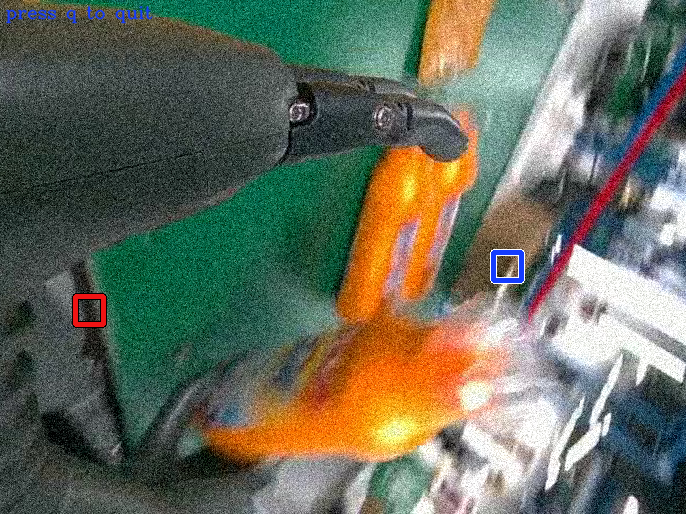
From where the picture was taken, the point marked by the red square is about thirteen inches away.
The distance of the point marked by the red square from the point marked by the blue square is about thirty-two inches.
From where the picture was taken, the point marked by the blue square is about thirty-seven inches away.
